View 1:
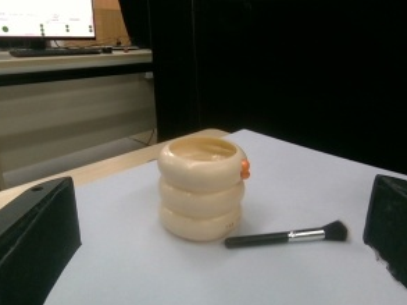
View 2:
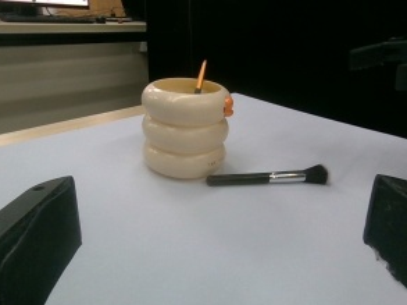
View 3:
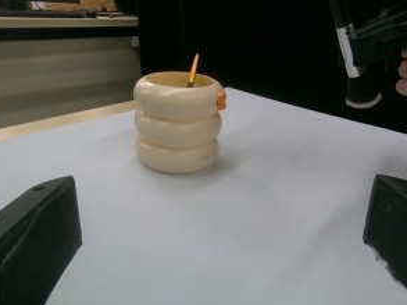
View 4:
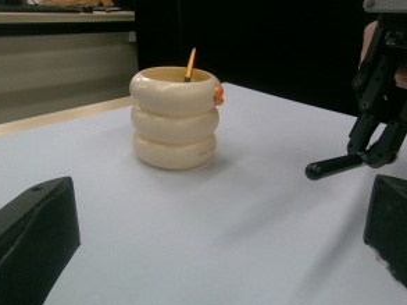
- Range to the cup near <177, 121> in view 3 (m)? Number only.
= 0.319
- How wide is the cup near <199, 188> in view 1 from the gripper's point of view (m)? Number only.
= 0.094
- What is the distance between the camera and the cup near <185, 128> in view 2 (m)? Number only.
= 0.322
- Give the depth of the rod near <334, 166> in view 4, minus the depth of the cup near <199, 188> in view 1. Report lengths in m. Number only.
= -0.109
